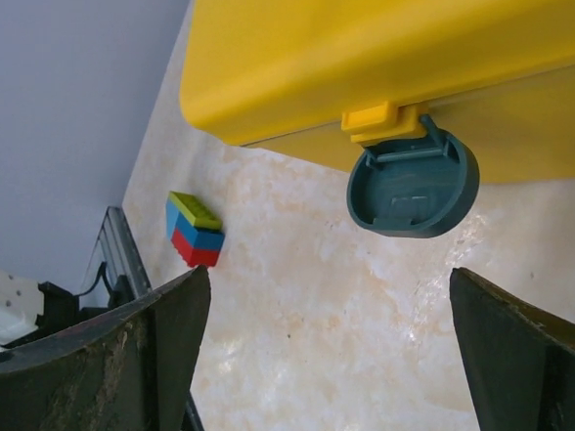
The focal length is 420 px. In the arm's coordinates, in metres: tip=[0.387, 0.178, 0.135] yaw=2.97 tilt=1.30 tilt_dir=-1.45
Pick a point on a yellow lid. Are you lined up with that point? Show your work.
Yellow lid: at (313, 50)
Spot straight below the gripper: (490, 303)
Offset right in the image ≈ 0.033 m, ignoring height (the point only appears left of the landing spot because of the viewpoint)
Offset up in the image ≈ 0.054 m
Image right, in the arm's axes = (cos(yaw), sin(yaw)) = (cos(2.97), sin(2.97)) = (-0.985, 0.171)
Image up, in the arm's axes = (-sin(yaw), cos(yaw)) = (-0.171, -0.985)
Move = offset right × image right + offset up × image up = 0.033 × (-0.985, 0.171) + 0.054 × (-0.171, -0.985) = (-0.042, -0.048) m
New position = tip + move = (0.387, 0.178) + (-0.042, -0.048) = (0.345, 0.130) m
Length of the move = √((-0.042)² + (-0.048)²) = 0.064 m
Lined up (within 0.02 m)? 0.064 ≥ 0.02, so no
